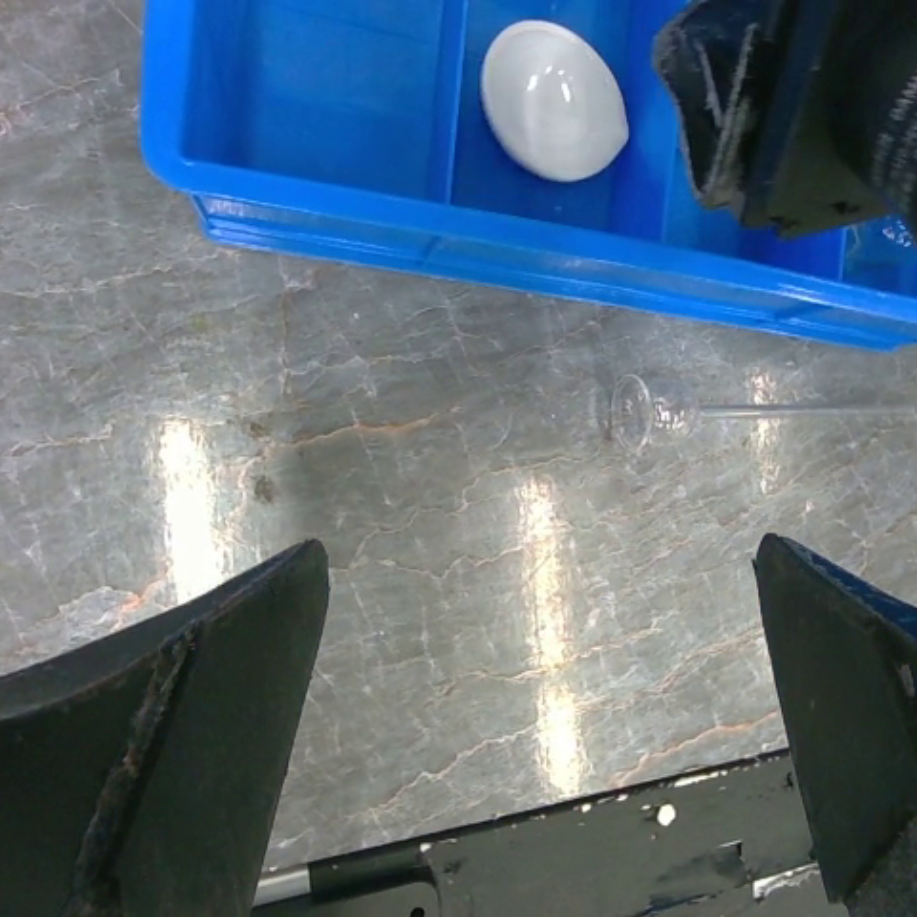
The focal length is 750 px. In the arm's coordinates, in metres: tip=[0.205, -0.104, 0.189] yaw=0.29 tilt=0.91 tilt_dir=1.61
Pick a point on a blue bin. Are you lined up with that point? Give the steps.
Blue bin: pixel (319, 125)
Spot straight below the gripper: (417, 501)
Offset right in the image ≈ -0.040 m
Offset up in the image ≈ 0.153 m
Image right, in the arm's axes = (cos(yaw), sin(yaw)) = (cos(0.29), sin(0.29)) = (0.958, 0.286)
Image up, in the arm's axes = (-sin(yaw), cos(yaw)) = (-0.286, 0.958)
Move = offset right × image right + offset up × image up = -0.040 × (0.958, 0.286) + 0.153 × (-0.286, 0.958) = (-0.082, 0.135) m
New position = tip + move = (0.205, -0.104) + (-0.082, 0.135) = (0.123, 0.031) m
Distance to move = √((-0.082)² + 0.135²) = 0.158 m
Lined up (within 0.02 m)? 0.158 ≥ 0.02, so no
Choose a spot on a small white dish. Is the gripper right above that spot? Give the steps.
Small white dish: pixel (553, 100)
Spot straight below the gripper: (417, 501)
Offset right in the image ≈ 0.050 m
Offset up in the image ≈ 0.163 m
Image right, in the arm's axes = (cos(yaw), sin(yaw)) = (cos(0.29), sin(0.29)) = (0.958, 0.286)
Image up, in the arm's axes = (-sin(yaw), cos(yaw)) = (-0.286, 0.958)
Move = offset right × image right + offset up × image up = 0.050 × (0.958, 0.286) + 0.163 × (-0.286, 0.958) = (0.001, 0.170) m
New position = tip + move = (0.205, -0.104) + (0.001, 0.170) = (0.206, 0.066) m
Distance to move = √(0.001² + 0.170²) = 0.170 m
Lined up (within 0.02 m)? 0.170 ≥ 0.02, so no
